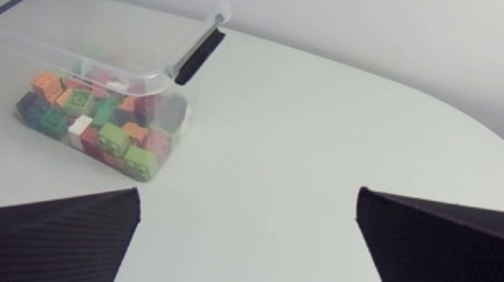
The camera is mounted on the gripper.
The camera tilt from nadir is 44°.
